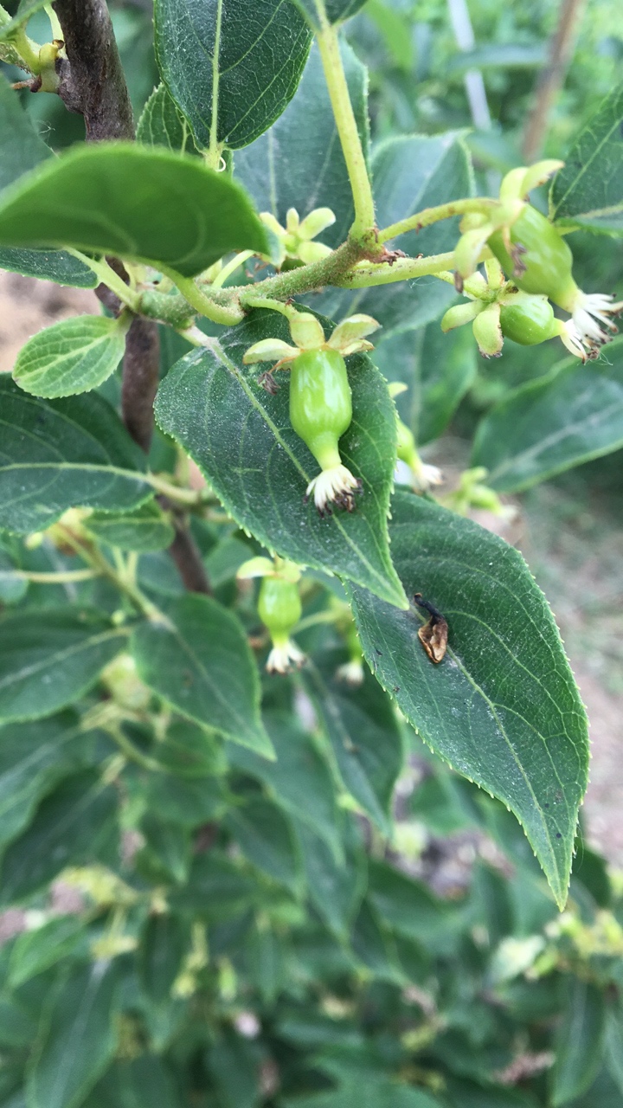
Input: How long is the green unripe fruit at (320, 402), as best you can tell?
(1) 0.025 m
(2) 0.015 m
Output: (2)
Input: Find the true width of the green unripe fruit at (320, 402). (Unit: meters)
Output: 0.008 m
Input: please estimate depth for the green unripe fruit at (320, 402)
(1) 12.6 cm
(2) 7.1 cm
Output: (1)
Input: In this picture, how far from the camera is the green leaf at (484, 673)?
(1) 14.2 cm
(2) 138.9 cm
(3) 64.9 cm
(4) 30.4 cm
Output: (1)
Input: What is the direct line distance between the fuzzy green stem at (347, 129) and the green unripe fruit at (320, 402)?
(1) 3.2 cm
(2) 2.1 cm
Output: (1)
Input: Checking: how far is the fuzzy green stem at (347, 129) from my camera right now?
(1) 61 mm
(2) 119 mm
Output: (2)
